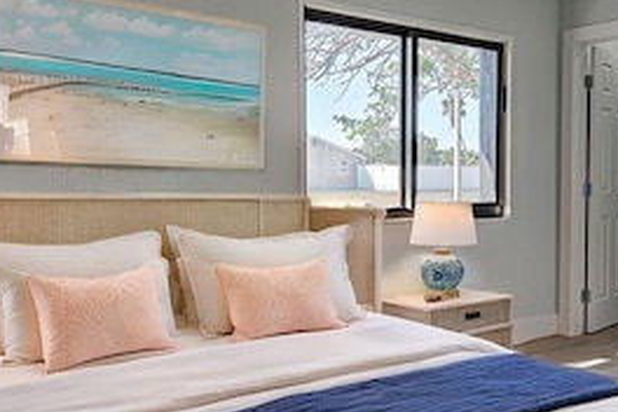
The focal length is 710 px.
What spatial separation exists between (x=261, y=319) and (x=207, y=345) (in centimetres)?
22

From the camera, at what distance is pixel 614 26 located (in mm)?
4608

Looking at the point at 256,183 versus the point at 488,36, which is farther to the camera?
the point at 488,36

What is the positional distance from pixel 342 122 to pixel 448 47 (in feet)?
3.23

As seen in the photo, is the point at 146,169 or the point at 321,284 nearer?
the point at 321,284

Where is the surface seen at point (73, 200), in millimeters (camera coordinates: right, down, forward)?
(-975, -21, 3226)

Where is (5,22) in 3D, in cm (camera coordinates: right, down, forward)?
(-121, -75, 317)

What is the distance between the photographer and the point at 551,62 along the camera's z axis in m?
4.98

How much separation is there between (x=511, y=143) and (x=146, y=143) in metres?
2.51

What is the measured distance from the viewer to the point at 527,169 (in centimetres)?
486

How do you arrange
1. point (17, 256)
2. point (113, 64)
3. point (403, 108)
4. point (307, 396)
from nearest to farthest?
point (307, 396), point (17, 256), point (113, 64), point (403, 108)

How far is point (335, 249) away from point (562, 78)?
266 cm

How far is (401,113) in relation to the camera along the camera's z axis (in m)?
4.34

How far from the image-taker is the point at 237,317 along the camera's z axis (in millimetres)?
2829

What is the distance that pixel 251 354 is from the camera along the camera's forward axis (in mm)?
2452

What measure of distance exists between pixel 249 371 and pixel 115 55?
1759 mm

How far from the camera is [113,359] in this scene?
8.18 feet

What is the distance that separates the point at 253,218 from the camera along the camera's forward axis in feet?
12.0

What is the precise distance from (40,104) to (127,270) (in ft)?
2.86

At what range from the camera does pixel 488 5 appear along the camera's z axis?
4629 mm

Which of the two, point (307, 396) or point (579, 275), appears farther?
point (579, 275)

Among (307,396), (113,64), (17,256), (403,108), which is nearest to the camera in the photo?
(307,396)

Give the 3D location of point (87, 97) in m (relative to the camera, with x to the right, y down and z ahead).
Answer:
(-0.94, -0.48, 3.32)
